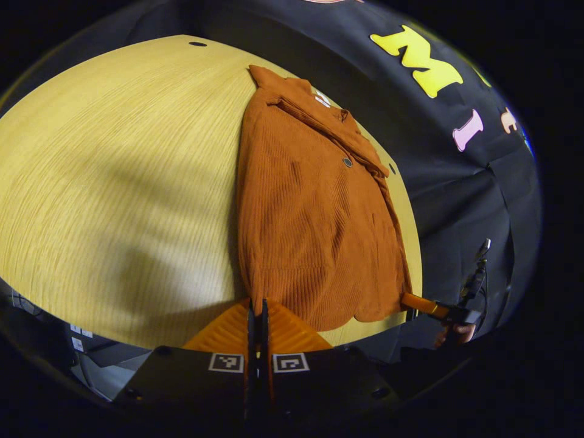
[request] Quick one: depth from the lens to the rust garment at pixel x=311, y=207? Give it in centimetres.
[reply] 22.8
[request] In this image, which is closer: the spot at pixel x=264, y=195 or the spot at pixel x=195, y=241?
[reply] spot at pixel x=195, y=241
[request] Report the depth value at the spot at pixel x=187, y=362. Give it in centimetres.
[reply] 4.9
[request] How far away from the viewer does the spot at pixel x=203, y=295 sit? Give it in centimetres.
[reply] 12.8
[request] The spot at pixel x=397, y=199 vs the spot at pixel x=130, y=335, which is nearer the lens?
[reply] spot at pixel x=130, y=335
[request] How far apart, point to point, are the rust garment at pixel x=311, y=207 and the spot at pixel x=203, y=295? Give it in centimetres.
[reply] 15.8
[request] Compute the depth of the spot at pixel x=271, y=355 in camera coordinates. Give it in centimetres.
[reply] 6.6
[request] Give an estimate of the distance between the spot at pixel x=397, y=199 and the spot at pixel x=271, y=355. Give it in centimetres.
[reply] 69.9
